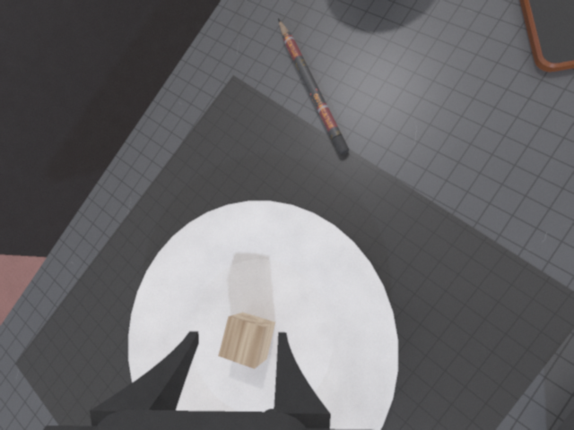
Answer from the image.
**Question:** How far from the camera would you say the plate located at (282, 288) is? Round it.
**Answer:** approx. 0.24 m

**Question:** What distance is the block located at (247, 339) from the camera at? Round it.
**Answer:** approx. 0.21 m

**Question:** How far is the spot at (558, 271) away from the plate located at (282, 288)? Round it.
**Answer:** approx. 0.17 m

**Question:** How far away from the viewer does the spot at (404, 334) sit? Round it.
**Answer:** approx. 0.22 m

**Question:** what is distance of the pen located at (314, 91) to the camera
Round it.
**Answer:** approx. 0.26 m

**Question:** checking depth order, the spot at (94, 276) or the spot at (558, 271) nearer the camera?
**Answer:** the spot at (558, 271)

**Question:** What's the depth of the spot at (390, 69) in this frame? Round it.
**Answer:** approx. 0.25 m

